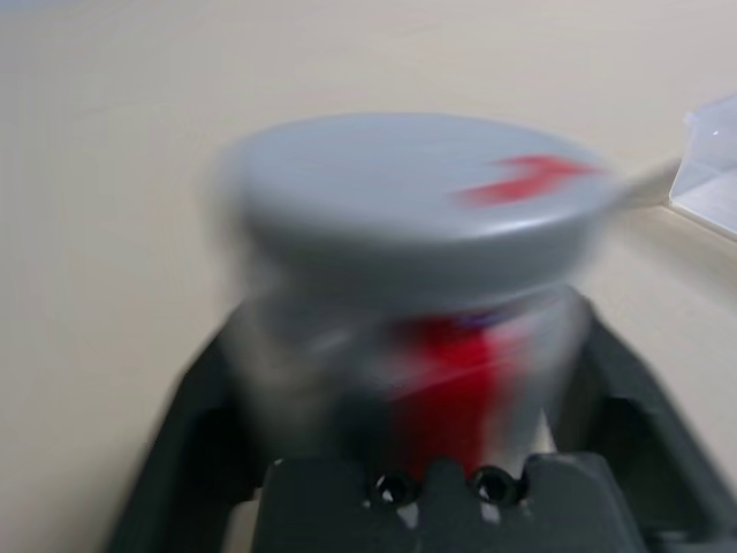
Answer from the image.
**The spot at pixel (19, 346) is how far from the camera?**
I'd estimate 18.4 cm.

**The spot at pixel (655, 353) is how far from the spot at pixel (63, 260)?**
26.9 cm or so.

**Is the spot at pixel (63, 260) nearer the camera than the spot at pixel (546, 478), or is it the reverse?**
The spot at pixel (546, 478), by the look of it.

**Need to know if the spot at pixel (637, 255) is further from the camera than the spot at pixel (655, 353). (yes/no)**
Yes.

